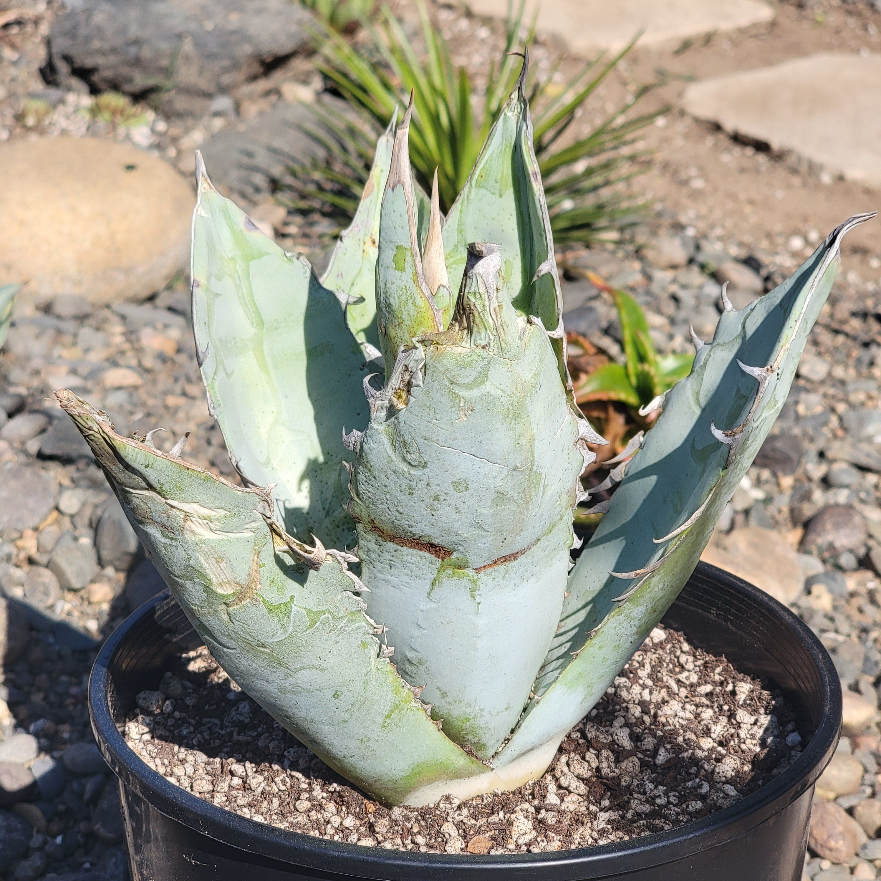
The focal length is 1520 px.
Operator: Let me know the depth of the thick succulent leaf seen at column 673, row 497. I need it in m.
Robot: Approx. 0.552 meters
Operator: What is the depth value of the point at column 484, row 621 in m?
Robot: Approx. 0.518 meters
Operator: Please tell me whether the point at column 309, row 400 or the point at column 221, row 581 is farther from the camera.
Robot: The point at column 309, row 400
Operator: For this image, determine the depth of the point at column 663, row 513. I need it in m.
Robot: Approx. 0.554 meters
